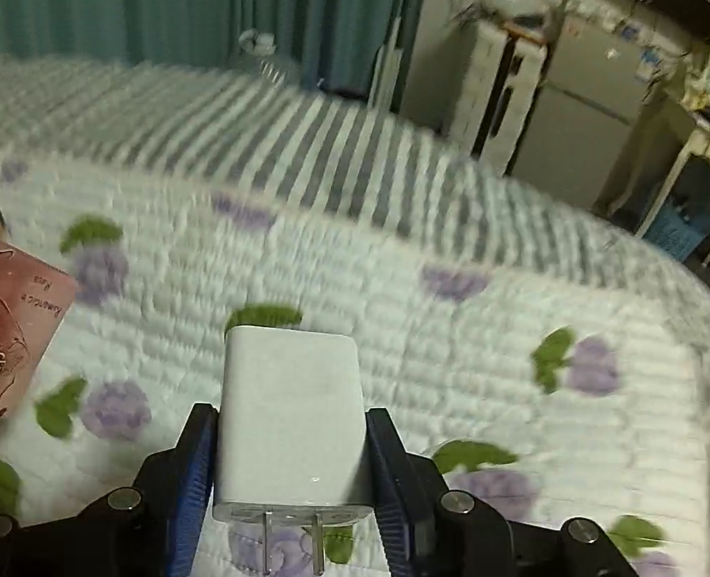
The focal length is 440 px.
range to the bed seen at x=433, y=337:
269 mm
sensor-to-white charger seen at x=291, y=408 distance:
107 mm
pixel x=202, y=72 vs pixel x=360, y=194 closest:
pixel x=360, y=194
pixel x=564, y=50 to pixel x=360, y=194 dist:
1445 mm
